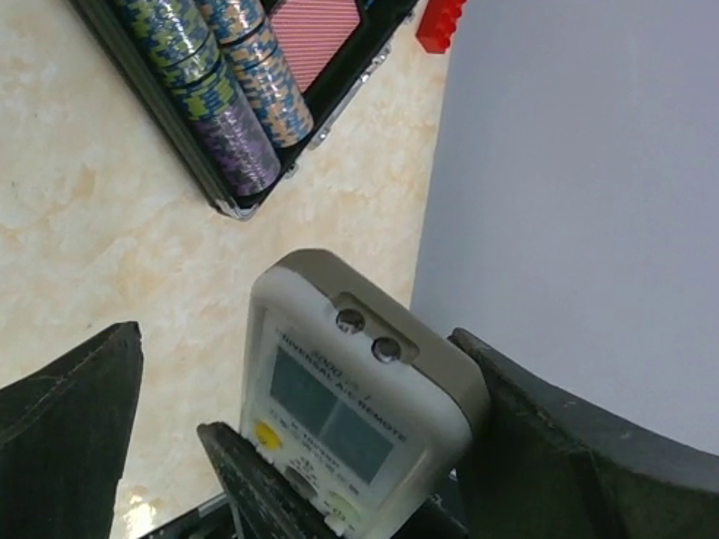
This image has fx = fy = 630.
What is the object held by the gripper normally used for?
It is normally used to operate an air conditioner from a distance.
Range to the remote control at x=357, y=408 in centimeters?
11.8 cm
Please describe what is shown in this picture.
A dark gripper holds a light-coloured remote control above a beige marbled surface, with an open case of stacked chips and a red toy brick near a plain grey area.
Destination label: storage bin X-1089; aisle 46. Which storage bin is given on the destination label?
Storage bin X-1089.
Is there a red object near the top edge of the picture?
Yes, there is.
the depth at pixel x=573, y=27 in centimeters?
66.5 cm
